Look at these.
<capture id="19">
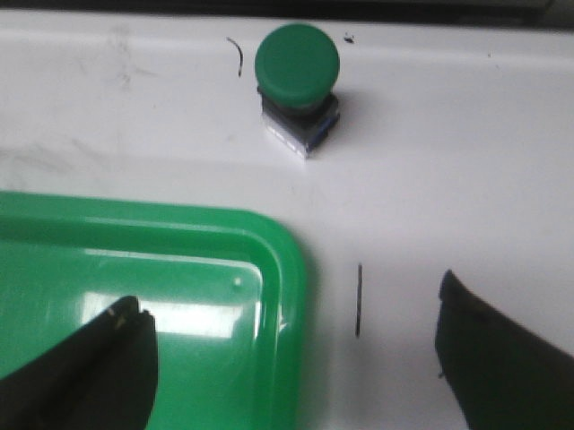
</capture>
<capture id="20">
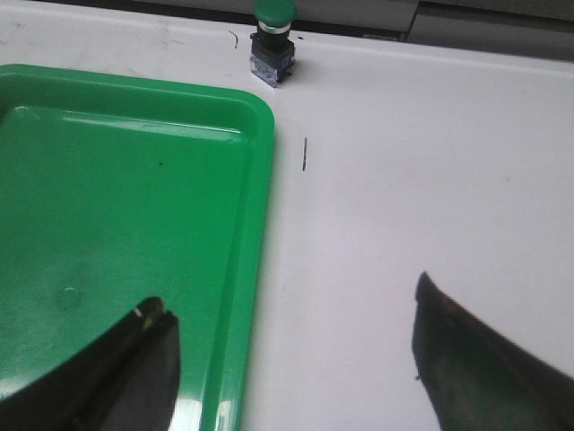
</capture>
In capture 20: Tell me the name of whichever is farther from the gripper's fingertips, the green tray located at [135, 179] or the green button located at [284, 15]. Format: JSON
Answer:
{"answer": "green button"}
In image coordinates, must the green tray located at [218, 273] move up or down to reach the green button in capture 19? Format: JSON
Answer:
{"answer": "up"}
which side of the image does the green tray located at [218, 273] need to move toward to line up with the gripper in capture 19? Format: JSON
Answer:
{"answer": "right"}
